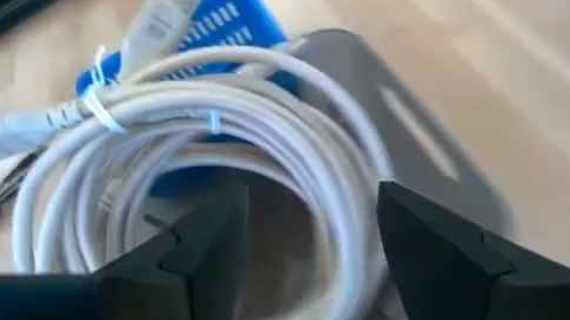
- Gripper-view vertical move to the blue basket at (233, 20): up
- the blue basket at (233, 20) axial distance ahead of gripper: 208 millimeters
- the blue basket at (233, 20) L/R of the gripper: left
